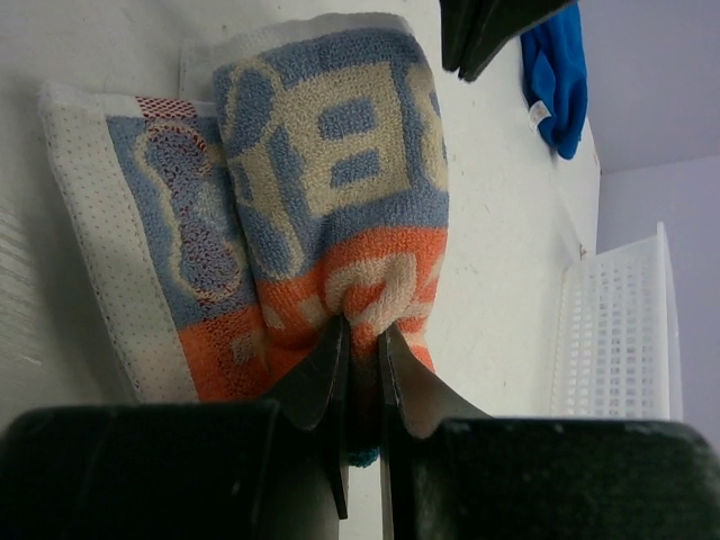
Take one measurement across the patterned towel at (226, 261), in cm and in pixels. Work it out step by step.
True size ≈ 9.8 cm
Endpoints: (96, 286), (447, 219)
Size in the image = sqrt((447 - 96)^2 + (286 - 219)^2) = 357 px
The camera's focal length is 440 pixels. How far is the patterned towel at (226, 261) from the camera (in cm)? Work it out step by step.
Depth = focal length * true size / size in the image = 440 * 9.8 / 357 = 12.1 cm
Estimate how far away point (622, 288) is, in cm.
46.2
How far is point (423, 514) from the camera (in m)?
0.045
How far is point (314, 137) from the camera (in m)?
0.123
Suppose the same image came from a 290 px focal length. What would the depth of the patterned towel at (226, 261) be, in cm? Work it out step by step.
Depth = focal length * true size / size in the image = 290 * 9.8 / 357 = 8.0 cm
